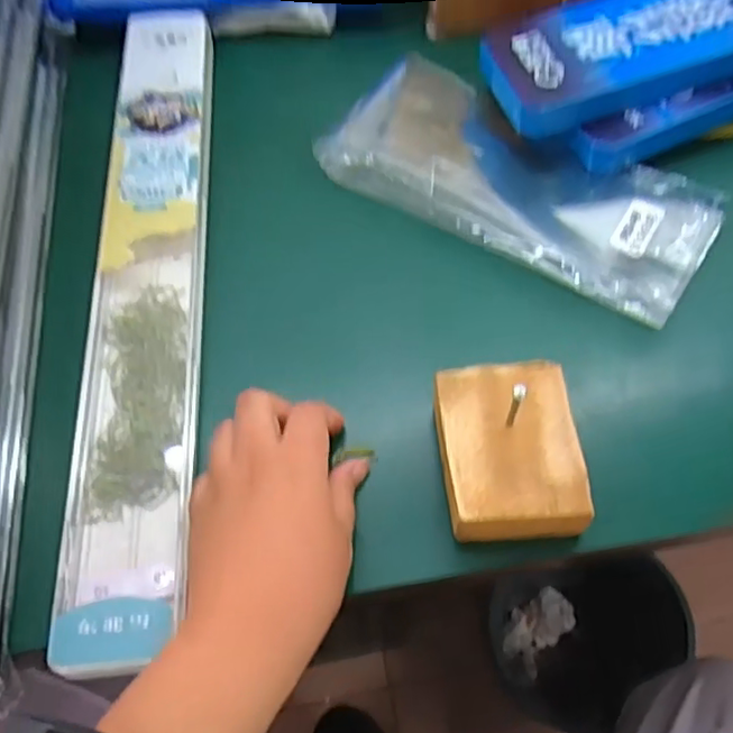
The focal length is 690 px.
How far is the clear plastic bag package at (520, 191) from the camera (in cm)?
46.0
